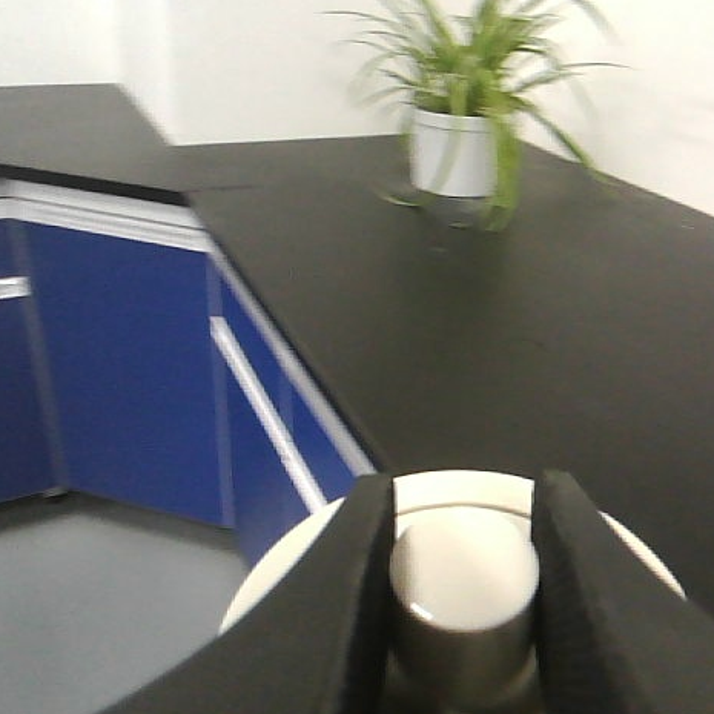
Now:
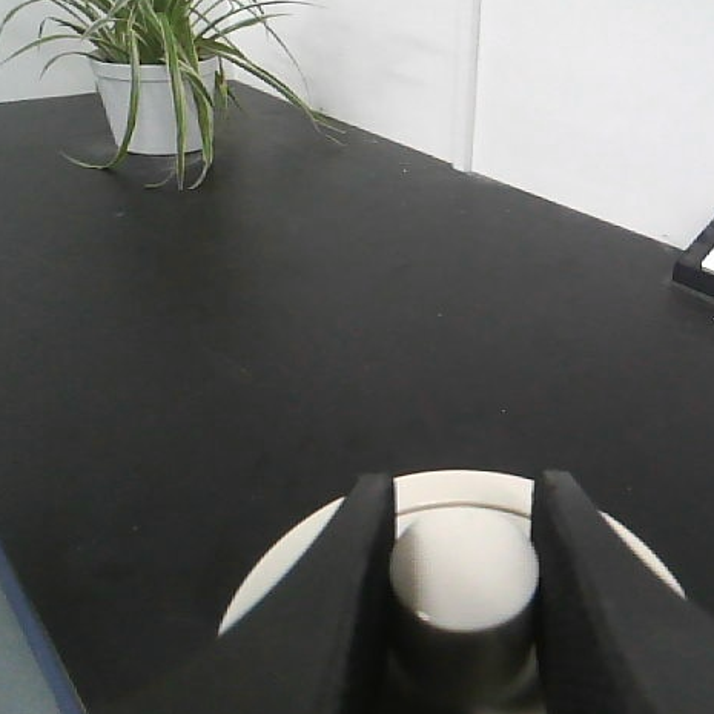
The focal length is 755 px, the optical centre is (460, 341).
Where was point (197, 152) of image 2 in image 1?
[494, 196]
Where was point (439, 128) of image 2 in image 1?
out of view
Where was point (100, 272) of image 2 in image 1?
[442, 301]
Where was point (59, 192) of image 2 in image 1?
[384, 224]
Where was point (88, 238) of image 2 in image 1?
[421, 269]
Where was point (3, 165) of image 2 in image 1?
[330, 195]
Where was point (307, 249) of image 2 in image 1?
[620, 298]
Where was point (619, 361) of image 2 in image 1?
out of view
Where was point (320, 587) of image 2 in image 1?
on the gripper
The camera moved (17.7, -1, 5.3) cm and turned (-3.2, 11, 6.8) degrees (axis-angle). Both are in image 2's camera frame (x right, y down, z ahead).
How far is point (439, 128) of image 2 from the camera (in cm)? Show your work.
In image 1: out of view, so can't triangulate
Estimated depth ≈ 116.4 cm
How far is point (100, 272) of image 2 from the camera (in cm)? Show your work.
In image 1: (442, 301)
Lens distortion: small
Corrected for the turn = (442, 301) rotated by (3.2, -11, -6.8) degrees = (287, 268)
Disparity in x = 287 − 100 = 187 px
Pixels from centre = 287 − 460 = -173 px
Depth = (focal length × move right − pixels from centre × move ahead) / disparity = (755 × 17.7 − (-173) × 5.3) / 187 = (13363.5 − (-916.9)) / 187 = 14280.4 / 187 = 76.4 cm
